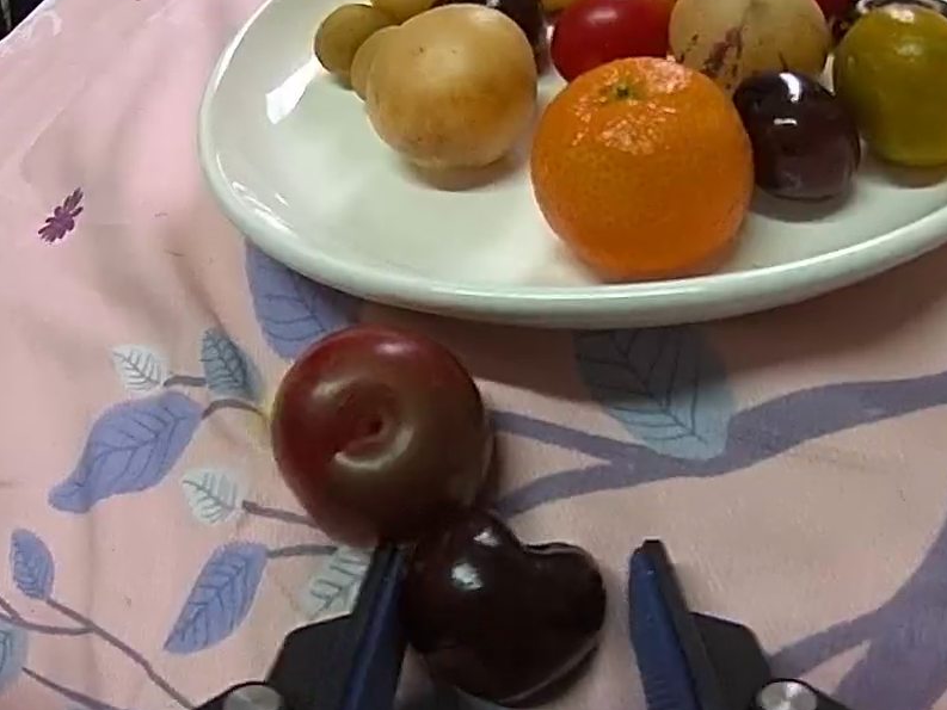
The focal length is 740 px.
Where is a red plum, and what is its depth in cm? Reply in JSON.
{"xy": [380, 431], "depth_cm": 11.8}
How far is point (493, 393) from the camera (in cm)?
15.2
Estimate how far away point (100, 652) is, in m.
0.134
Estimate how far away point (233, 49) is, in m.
0.211
